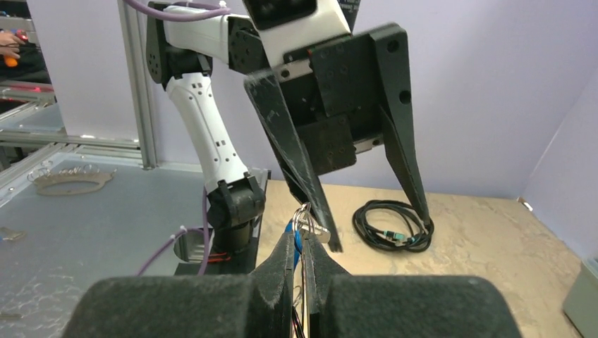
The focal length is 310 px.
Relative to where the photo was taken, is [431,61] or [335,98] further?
[431,61]

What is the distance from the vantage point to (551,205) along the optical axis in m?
0.79

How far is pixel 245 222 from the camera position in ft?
1.77

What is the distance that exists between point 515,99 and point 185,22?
30.04 inches

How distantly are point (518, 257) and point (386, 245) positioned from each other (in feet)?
0.99

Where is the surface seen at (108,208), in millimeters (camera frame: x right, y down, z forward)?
(-408, 74, 631)

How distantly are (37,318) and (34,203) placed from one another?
0.30m

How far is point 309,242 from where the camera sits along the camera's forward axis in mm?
119

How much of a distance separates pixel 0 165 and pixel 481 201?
145.9 cm

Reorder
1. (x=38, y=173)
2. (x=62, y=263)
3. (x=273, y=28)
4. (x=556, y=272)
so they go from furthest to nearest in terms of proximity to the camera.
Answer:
(x=38, y=173)
(x=556, y=272)
(x=62, y=263)
(x=273, y=28)

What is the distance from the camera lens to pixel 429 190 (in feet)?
2.87

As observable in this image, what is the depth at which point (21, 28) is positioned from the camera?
0.86 m

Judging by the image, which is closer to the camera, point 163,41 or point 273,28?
point 273,28

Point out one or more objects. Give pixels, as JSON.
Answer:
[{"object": "keyring", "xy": [304, 215]}]

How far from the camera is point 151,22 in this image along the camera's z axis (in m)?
0.45

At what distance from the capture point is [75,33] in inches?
31.04

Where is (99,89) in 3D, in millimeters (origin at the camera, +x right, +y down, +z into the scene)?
(-584, -237, 861)

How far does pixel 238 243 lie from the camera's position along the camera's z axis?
55.0cm
